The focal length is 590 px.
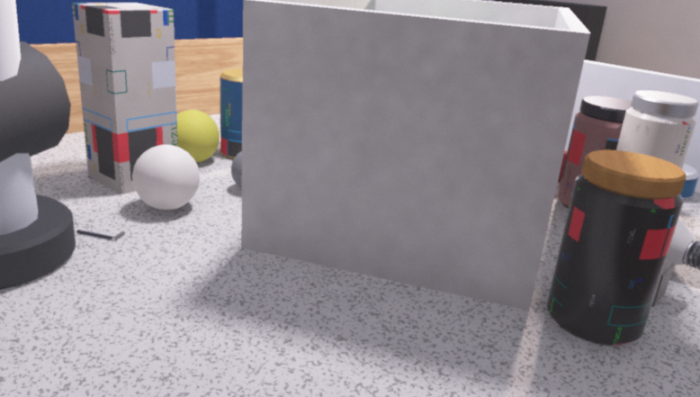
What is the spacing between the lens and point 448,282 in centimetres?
49.5

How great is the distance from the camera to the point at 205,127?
28.55 inches

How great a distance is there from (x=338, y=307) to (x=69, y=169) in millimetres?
420

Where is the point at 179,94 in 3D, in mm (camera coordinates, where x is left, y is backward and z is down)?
(271, -932, -166)

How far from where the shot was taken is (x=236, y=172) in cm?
65.6

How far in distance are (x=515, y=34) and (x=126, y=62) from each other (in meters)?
0.392

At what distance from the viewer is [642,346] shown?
447 millimetres

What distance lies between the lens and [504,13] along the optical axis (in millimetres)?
754

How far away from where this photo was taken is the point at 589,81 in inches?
37.27

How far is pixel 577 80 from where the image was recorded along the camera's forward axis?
413 millimetres

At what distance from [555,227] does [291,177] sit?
31.5cm

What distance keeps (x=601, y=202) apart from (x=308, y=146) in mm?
229

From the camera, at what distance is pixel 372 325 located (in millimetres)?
445

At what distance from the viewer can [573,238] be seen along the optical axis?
435 millimetres

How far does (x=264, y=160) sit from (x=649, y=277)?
0.313m

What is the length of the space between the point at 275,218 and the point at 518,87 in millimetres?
234

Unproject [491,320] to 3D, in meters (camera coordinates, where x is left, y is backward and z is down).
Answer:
(-0.112, -0.464, 0.096)

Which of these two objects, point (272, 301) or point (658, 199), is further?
point (272, 301)

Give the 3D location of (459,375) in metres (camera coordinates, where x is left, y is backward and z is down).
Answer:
(-0.074, -0.397, 0.119)

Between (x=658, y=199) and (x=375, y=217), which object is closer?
(x=658, y=199)

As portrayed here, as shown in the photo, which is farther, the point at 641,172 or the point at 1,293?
the point at 1,293
